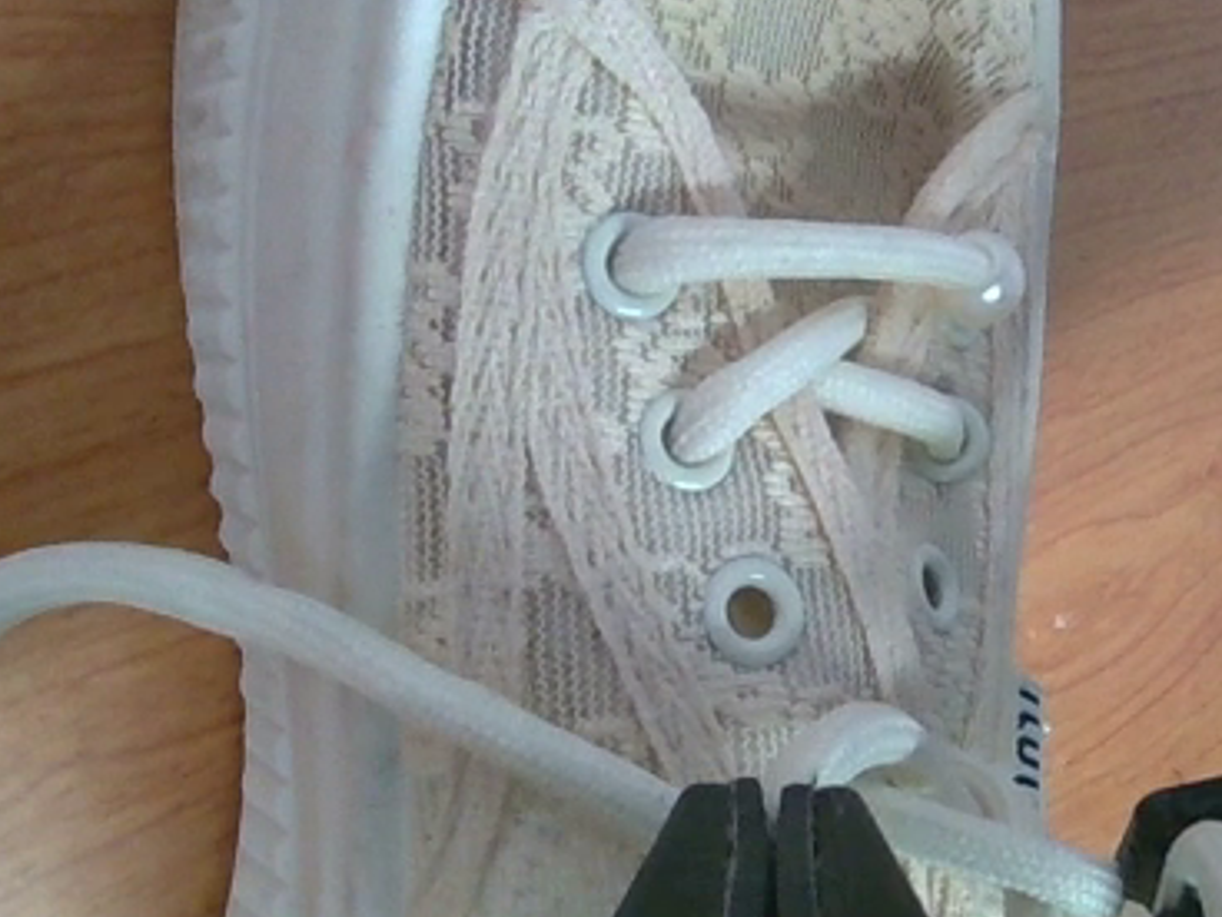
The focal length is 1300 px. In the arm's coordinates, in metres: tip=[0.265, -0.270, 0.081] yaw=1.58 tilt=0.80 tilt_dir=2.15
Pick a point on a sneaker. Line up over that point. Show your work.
Sneaker: pixel (619, 4)
Where the gripper would land: (757, 855)
Gap right in the image ~ 0.000 m
Gap up in the image ~ 0.066 m
Image right, in the arm's axes = (cos(yaw), sin(yaw)) = (cos(1.58), sin(1.58)) = (-0.009, 1.000)
Image up, in the arm's axes = (-sin(yaw), cos(yaw)) = (-1.000, -0.009)
Move = gap right * image right + gap up * image up = 0.000 * (-0.009, 1.000) + 0.066 * (-1.000, -0.009) = (-0.066, -0.001) m
Target = tip + move = (0.265, -0.270) + (-0.066, -0.001) = (0.199, -0.271) m
Distance to move = sqrt((-0.066)**2 + (-0.001)**2) = 0.066 m
Lined up before the move (within 0.02 m)? 0.066 >= 0.02, so no
